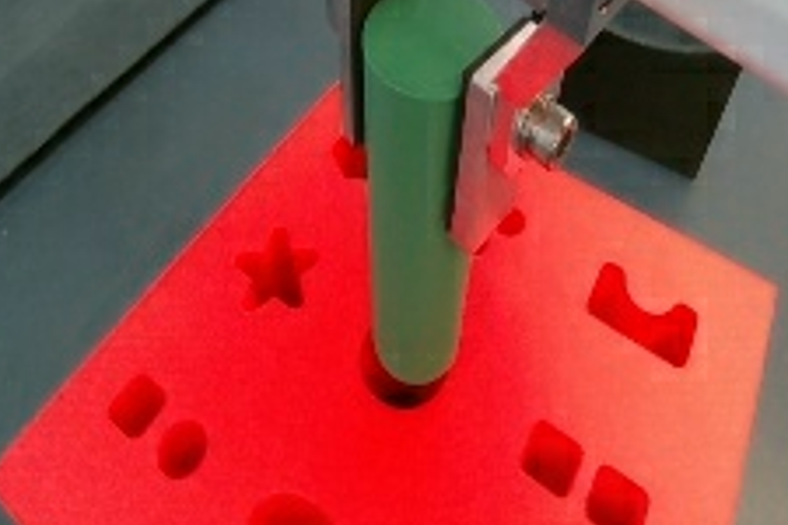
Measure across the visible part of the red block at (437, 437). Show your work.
Actual size ≈ 24.7 cm
Edge pixels: (83, 368), (736, 495)
Size in the image = √((736 - 83)² + (495 - 368)²) = 665 px
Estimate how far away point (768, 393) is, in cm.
26.4
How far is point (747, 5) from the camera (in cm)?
6.2
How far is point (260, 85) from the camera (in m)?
0.392
